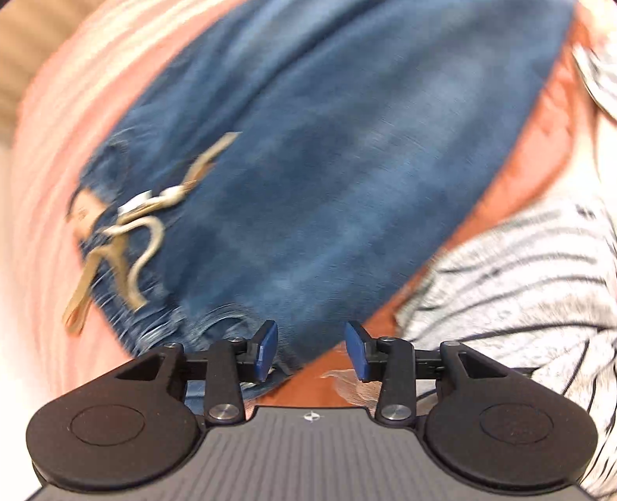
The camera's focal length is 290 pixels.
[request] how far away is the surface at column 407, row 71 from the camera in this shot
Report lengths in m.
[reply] about 0.224 m
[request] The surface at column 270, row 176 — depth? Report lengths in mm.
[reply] about 230 mm
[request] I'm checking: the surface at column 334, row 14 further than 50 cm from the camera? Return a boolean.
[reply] false
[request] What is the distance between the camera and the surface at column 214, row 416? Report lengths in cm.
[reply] about 5.8 cm
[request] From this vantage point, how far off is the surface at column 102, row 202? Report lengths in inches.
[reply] about 10.8 in
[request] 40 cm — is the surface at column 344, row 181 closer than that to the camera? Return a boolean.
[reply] true
